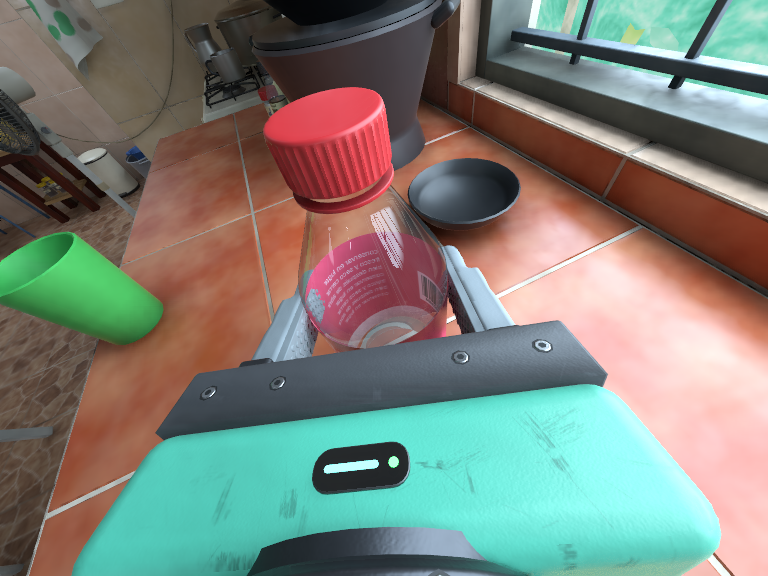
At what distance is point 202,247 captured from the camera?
14.94 inches

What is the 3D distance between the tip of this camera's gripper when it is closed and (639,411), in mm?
200

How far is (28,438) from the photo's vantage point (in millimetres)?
1170

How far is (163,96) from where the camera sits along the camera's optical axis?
134.3 cm

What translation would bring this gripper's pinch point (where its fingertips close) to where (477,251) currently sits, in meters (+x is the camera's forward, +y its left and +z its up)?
(0.125, -0.103, 0.030)

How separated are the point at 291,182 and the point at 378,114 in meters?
0.030

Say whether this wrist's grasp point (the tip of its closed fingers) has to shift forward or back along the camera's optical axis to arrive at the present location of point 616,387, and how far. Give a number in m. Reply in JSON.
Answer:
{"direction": "forward", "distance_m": 0.029}

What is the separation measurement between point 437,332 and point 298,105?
0.341ft

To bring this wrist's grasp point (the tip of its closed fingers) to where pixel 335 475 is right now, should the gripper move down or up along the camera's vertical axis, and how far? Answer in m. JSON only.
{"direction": "down", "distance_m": 0.045}

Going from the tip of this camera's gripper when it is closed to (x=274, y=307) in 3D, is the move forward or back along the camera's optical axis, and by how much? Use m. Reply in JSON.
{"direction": "forward", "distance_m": 0.127}

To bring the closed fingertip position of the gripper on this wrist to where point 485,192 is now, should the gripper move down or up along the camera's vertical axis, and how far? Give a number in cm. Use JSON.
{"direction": "up", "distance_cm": 10.8}

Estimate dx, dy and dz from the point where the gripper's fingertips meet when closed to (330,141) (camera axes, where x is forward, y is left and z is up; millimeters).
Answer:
(-101, 10, 25)

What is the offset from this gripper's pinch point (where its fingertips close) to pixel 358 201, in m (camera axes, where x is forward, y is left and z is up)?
(-0.086, 0.005, 0.016)

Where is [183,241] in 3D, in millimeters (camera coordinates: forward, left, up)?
(398, 297, 69)

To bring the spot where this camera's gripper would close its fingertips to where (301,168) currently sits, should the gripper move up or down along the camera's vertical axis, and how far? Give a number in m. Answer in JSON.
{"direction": "up", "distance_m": 0.021}

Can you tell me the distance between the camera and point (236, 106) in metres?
0.894

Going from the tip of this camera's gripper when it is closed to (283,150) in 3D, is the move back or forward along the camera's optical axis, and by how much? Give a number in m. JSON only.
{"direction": "back", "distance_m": 0.097}

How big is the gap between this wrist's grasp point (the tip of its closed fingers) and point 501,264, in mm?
165

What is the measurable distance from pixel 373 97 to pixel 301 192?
0.105 feet

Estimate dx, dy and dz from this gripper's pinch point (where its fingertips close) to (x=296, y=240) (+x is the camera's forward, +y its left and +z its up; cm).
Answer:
(18.9, 11.3, 5.3)
